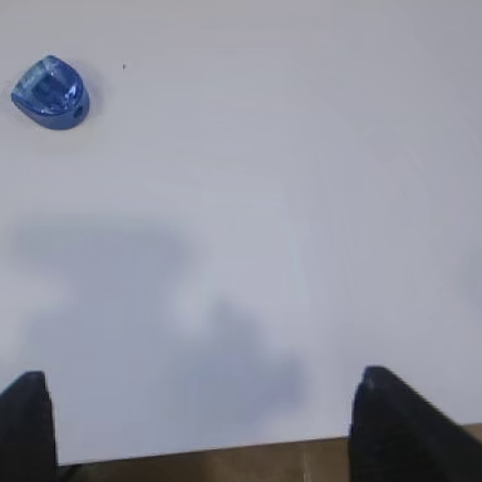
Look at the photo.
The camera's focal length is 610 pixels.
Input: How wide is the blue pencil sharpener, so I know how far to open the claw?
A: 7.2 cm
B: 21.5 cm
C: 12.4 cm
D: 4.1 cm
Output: D
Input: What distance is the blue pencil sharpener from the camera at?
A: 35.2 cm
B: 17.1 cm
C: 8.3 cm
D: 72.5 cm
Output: A
